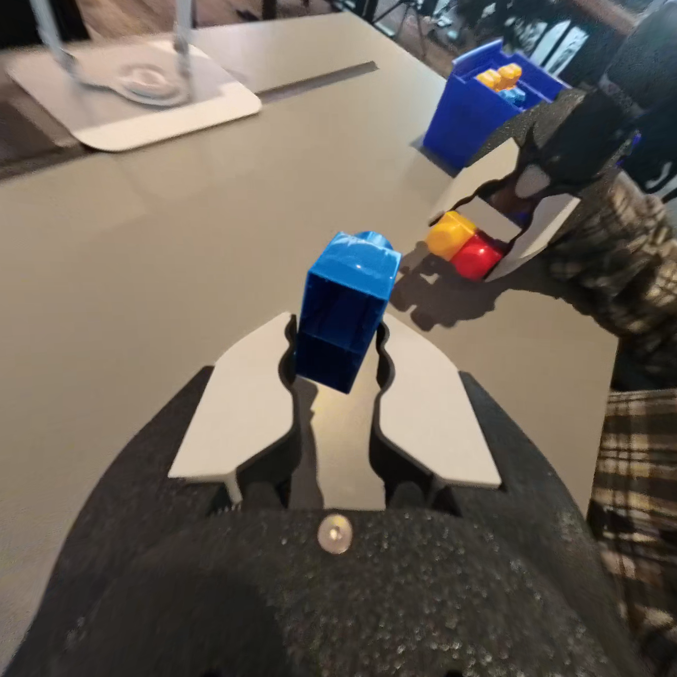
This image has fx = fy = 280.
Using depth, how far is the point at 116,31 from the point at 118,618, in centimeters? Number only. 258.8
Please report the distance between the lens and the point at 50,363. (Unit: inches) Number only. 7.8
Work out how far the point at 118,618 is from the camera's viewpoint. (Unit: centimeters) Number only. 4.0
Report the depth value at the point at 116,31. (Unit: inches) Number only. 61.4
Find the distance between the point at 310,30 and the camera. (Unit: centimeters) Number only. 53.2
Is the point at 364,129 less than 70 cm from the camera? Yes
